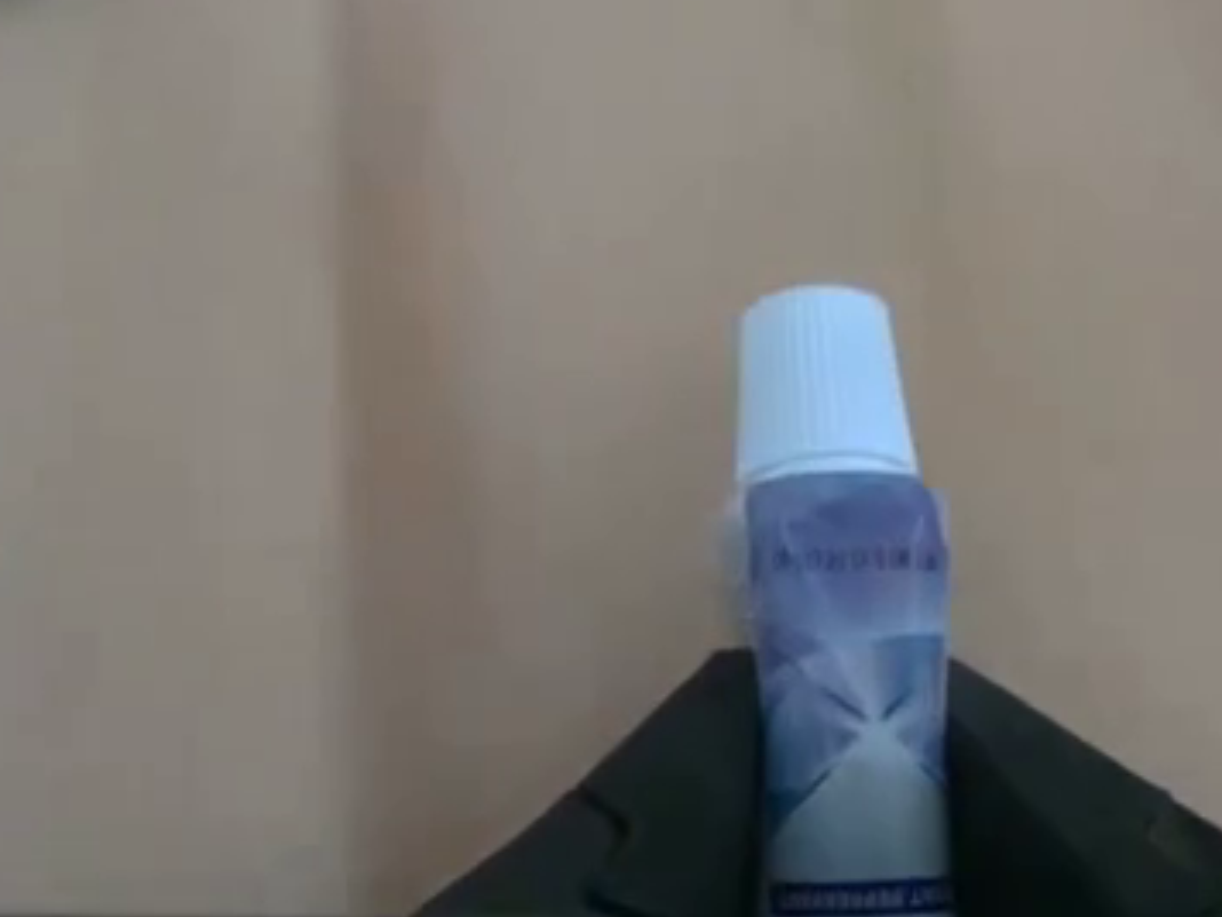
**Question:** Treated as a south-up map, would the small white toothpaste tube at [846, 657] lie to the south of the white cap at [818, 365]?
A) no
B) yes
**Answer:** A

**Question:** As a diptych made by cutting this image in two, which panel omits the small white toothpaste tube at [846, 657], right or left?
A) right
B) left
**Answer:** B

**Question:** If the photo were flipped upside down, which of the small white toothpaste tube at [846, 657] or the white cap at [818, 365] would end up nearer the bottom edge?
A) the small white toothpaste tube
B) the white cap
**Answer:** B

